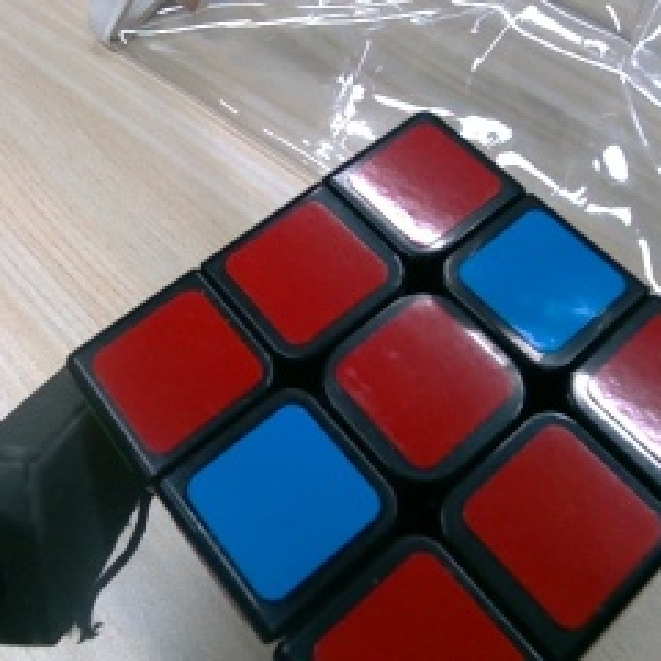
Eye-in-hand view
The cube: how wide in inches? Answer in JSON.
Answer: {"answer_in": 0.6}
